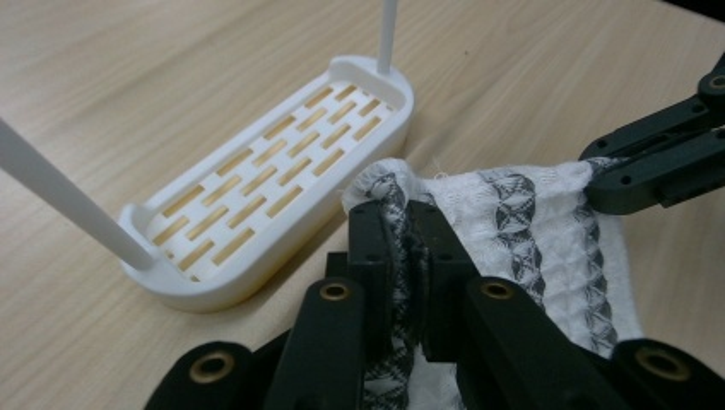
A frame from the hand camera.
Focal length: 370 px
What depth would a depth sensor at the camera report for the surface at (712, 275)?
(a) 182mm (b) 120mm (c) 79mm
a
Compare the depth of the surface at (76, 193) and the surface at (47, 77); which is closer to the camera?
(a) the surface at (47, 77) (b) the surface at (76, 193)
b
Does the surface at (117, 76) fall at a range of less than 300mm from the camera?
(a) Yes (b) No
a
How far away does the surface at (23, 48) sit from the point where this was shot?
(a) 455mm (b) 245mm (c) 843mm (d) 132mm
b
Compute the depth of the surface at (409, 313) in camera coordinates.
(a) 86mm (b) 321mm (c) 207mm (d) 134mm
a
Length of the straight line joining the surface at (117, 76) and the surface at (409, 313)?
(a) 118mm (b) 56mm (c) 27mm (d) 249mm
d
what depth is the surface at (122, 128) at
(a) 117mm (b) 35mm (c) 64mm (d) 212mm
d
